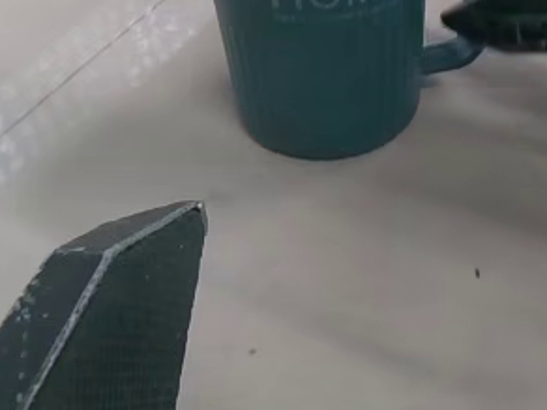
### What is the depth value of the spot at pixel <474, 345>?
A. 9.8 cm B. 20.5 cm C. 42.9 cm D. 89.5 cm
B

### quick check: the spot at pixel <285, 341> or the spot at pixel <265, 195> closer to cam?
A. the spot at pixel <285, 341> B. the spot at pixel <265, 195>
A

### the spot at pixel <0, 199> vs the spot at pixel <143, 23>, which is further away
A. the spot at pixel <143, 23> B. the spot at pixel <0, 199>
A

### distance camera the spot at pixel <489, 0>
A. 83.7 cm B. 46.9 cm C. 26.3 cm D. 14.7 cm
C

